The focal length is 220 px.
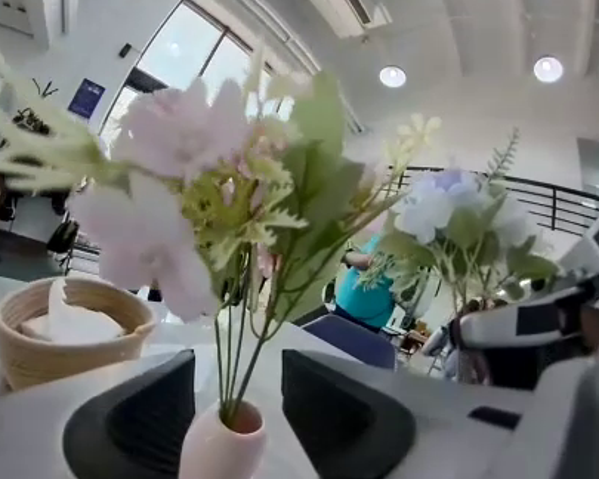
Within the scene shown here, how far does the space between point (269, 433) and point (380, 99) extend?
22.432 ft

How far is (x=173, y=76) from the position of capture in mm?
2634

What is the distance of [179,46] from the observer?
255.8 cm

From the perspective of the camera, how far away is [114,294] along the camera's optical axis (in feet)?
0.883

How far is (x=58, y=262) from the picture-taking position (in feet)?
5.197

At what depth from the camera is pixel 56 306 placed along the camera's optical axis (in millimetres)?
148

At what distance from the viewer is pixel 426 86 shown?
460.4 centimetres

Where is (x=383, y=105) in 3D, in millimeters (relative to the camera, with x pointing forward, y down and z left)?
(5407, -3414, -2319)

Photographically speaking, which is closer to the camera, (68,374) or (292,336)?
(68,374)

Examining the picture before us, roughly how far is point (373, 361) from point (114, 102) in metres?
3.704

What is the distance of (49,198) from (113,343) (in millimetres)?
2833

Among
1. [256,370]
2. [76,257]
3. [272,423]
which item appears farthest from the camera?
[76,257]

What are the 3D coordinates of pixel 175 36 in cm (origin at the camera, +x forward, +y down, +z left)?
(244.6, -330.6, 174.9)

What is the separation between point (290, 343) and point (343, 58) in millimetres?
5993

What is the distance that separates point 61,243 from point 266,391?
106.45 inches

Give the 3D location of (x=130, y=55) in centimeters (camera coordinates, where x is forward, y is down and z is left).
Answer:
(190.6, -252.9, 206.2)

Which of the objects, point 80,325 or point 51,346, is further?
point 80,325

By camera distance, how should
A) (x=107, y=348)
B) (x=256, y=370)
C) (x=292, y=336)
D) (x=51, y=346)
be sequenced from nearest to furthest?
(x=51, y=346)
(x=107, y=348)
(x=256, y=370)
(x=292, y=336)

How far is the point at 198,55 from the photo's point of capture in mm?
2862

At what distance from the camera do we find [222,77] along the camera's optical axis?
10.894 feet

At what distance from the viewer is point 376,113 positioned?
5557 millimetres

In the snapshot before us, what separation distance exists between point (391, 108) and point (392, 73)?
1374 millimetres

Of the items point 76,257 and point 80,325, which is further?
point 76,257
